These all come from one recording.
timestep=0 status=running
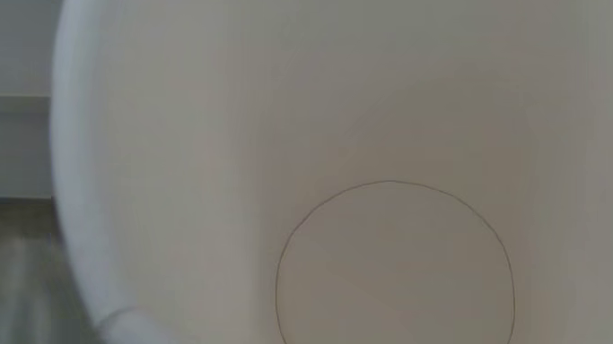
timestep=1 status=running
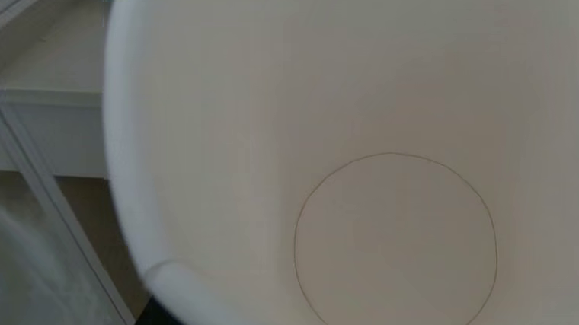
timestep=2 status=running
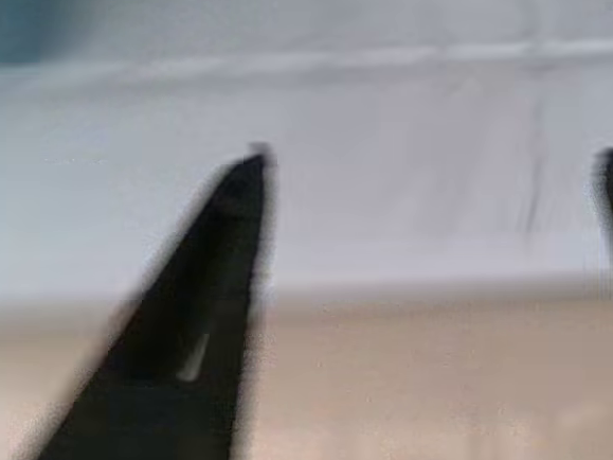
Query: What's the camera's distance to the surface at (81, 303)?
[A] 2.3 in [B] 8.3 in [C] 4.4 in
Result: B
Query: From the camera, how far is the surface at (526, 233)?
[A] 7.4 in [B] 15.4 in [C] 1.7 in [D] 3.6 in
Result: A
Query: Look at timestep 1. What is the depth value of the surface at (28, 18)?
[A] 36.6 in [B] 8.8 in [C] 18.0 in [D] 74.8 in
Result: C
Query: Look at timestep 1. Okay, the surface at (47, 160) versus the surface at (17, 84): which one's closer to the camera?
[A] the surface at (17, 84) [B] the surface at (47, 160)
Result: A
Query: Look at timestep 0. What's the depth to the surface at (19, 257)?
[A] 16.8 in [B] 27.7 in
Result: B
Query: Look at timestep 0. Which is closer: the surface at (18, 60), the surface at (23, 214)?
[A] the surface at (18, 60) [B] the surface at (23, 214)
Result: A
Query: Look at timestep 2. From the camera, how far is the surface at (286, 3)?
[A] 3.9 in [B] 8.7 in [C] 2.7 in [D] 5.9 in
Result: B
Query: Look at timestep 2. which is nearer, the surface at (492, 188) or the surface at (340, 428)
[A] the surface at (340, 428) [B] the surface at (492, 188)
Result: B
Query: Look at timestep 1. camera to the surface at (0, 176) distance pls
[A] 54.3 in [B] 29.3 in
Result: B
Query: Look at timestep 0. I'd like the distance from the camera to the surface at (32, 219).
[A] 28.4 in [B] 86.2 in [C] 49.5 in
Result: A
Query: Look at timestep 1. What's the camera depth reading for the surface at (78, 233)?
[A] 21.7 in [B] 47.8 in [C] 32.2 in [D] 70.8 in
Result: A
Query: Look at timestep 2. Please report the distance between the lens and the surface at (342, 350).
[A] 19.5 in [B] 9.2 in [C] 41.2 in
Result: B
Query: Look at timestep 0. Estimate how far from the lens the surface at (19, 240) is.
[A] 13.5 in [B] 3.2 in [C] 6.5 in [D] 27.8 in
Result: D
